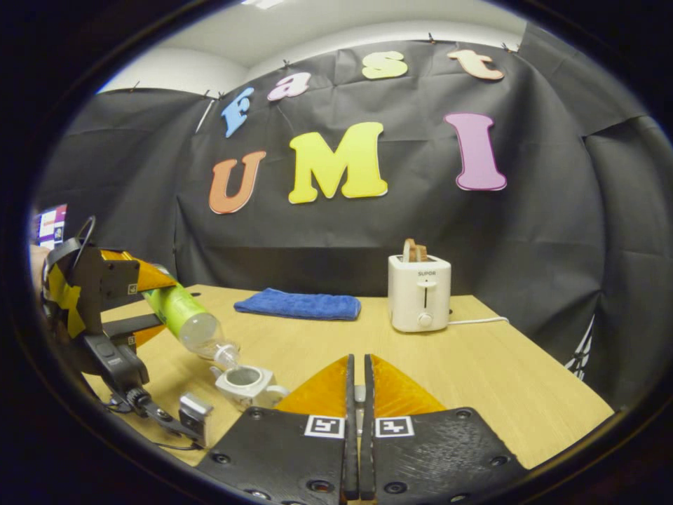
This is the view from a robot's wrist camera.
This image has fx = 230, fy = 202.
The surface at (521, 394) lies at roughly 16.6 cm from the camera.
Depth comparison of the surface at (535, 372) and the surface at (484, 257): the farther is the surface at (484, 257).
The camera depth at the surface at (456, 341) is 38.6 cm.
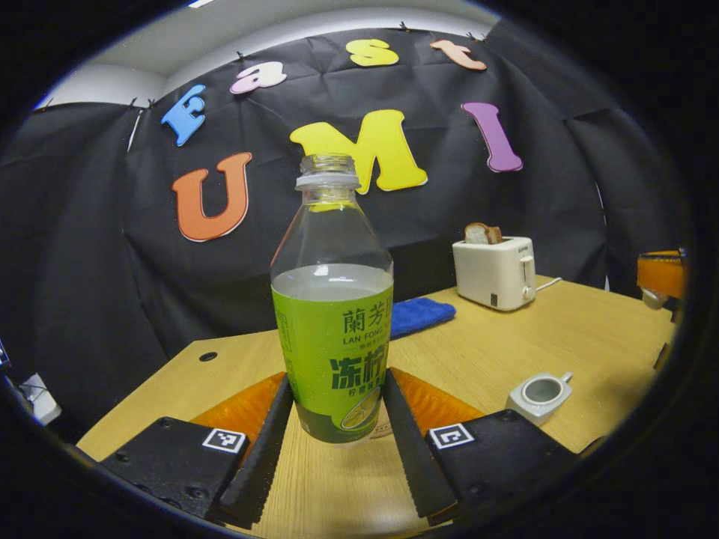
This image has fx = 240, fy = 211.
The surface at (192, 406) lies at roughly 26.6 cm from the camera.
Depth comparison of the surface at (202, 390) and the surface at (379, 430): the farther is the surface at (202, 390).
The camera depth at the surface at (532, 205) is 62.4 cm.
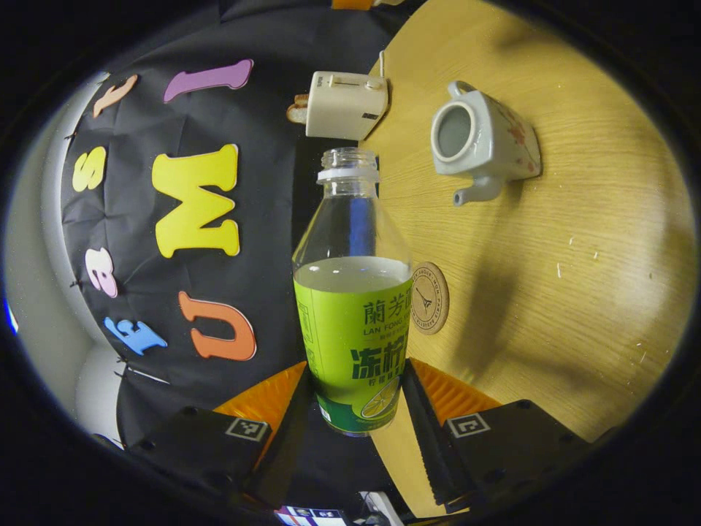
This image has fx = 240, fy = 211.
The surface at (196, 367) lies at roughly 69.2 cm from the camera.
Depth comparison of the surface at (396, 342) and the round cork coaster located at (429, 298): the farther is the round cork coaster located at (429, 298).
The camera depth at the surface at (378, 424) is 11.1 cm.
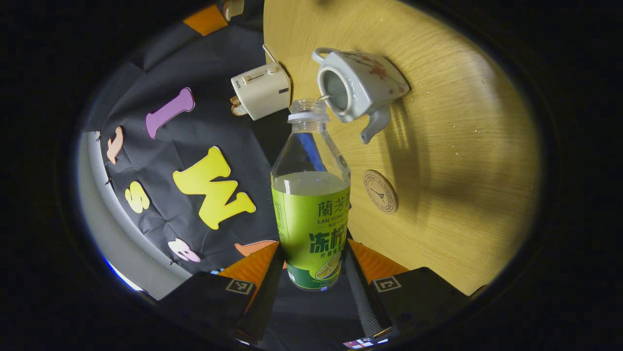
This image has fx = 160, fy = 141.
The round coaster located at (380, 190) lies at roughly 27.4 cm from the camera.
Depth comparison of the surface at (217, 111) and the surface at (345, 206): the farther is the surface at (217, 111).
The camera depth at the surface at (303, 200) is 9.0 cm.
